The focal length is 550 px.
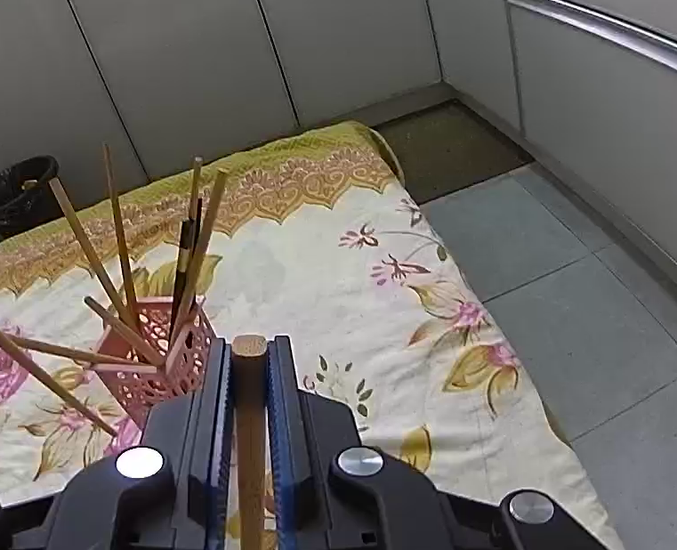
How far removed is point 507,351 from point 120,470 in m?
0.393

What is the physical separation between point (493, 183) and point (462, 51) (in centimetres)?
32.9

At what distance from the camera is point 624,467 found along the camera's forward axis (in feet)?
2.018

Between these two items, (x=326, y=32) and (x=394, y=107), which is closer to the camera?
(x=326, y=32)

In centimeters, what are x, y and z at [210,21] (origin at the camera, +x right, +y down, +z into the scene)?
(-27.8, -57.2, 112.2)

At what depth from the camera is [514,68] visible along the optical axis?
0.987m

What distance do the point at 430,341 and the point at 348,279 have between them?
122 millimetres

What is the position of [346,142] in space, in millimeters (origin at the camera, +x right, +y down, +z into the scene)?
(13, -178, 732)

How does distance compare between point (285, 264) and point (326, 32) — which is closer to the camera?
point (285, 264)

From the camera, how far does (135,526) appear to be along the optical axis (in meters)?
0.068

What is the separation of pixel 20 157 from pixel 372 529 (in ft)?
4.518

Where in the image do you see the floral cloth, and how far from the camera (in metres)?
(350,294), 0.523 metres

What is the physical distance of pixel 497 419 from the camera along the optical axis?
37.9 centimetres

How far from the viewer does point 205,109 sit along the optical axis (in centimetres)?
124.6

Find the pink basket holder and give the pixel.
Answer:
(154, 356)

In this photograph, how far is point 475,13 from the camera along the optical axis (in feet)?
3.407

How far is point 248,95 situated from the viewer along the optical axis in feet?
4.128

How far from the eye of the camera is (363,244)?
1.874ft

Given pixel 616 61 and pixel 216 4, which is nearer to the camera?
pixel 616 61
